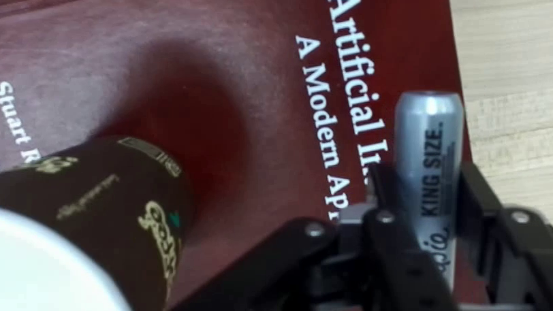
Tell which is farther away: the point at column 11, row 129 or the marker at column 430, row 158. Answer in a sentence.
The point at column 11, row 129, it's more distant.
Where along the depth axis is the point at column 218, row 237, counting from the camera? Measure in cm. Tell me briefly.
Roughly 23.9cm from the viewpoint.
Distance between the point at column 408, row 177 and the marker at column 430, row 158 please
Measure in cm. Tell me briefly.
Just about 0.9cm.
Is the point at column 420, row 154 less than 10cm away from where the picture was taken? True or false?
False.
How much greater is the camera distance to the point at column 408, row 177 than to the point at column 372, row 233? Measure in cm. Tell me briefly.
3.6cm, approximately.
